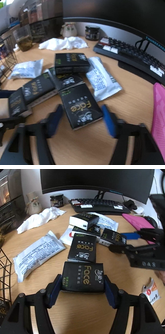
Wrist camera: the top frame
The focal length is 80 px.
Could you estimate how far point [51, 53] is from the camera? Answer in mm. Estimated at 236mm.
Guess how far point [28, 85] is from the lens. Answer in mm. Its depth is about 123mm.
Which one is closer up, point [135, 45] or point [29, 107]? It looks like point [29, 107] is nearer.
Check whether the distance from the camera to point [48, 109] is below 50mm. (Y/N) N
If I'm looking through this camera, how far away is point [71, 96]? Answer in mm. The depth is 114mm.
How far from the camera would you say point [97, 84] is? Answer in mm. Depth: 127mm.
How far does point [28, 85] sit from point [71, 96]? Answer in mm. Best guess: 88mm.
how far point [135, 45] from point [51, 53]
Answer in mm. Approximately 313mm.
